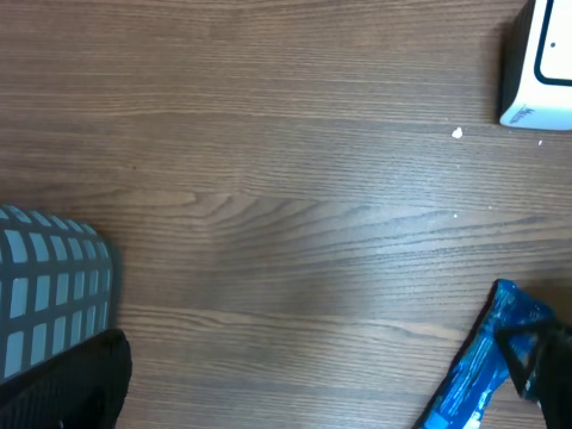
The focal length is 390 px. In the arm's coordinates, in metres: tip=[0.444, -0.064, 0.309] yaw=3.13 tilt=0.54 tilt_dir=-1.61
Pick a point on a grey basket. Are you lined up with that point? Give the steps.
Grey basket: pixel (31, 267)
Going straight down, the gripper lands at: (323, 274)
Error right in the picture ≈ -0.196 m
Error up in the picture ≈ 0.012 m
Picture right, in the arm's axes = (cos(yaw), sin(yaw)) = (cos(3.13), sin(3.13)) = (-1.000, 0.012)
Picture up, in the arm's axes = (-sin(yaw), cos(yaw)) = (-0.012, -1.000)
Move = error right × picture right + error up × picture up = -0.196 × (-1.000, 0.012) + 0.012 × (-0.012, -1.000) = (0.196, -0.014) m
Target = tip + move = (0.444, -0.064) + (0.196, -0.014) = (0.640, -0.078) m
Length of the move = √(0.196² + (-0.014)²) = 0.196 m
Lined up (within 0.02 m)? 0.196 ≥ 0.02, so no
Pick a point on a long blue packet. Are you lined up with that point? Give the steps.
Long blue packet: pixel (478, 373)
Going straight down, the gripper lands at: (323, 274)
Error right in the picture ≈ 0.152 m
Error up in the picture ≈ -0.094 m
Picture right, in the arm's axes = (cos(yaw), sin(yaw)) = (cos(3.13), sin(3.13)) = (-1.000, 0.012)
Picture up, in the arm's axes = (-sin(yaw), cos(yaw)) = (-0.012, -1.000)
Move = error right × picture right + error up × picture up = 0.152 × (-1.000, 0.012) + (-0.094) × (-0.012, -1.000) = (-0.151, 0.096) m
Target = tip + move = (0.444, -0.064) + (-0.151, 0.096) = (0.293, 0.032) m
Length of the move = √((-0.151)² + 0.096²) = 0.179 m
Lined up (within 0.02 m)? 0.179 ≥ 0.02, so no
